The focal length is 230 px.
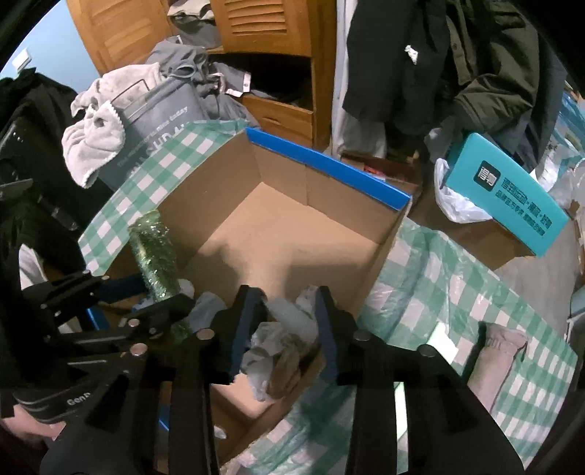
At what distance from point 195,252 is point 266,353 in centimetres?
20.1

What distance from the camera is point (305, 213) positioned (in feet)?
1.07

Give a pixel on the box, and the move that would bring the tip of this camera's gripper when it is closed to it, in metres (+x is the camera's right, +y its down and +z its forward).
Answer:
[329, 175], offset (0.051, -0.105, 0.116)

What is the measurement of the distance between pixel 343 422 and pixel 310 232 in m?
0.25

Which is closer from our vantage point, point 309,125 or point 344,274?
point 344,274

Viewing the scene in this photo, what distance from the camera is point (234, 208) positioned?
1.133 ft

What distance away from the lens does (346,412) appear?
0.19 meters

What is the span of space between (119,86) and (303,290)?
712 millimetres

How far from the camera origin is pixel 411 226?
0.28 meters

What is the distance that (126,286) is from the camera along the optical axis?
0.14m

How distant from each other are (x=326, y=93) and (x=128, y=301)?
753mm

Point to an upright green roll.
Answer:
(154,252)

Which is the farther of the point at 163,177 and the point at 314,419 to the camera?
the point at 163,177

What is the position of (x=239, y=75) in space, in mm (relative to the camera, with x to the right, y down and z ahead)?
(-181, -665, 751)

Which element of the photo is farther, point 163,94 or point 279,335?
point 163,94

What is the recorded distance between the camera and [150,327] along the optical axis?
10.9cm

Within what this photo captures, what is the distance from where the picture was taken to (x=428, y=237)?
0.872 feet

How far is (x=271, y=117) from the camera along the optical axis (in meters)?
0.81

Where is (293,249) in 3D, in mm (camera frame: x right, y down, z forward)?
(14, 17, 304)
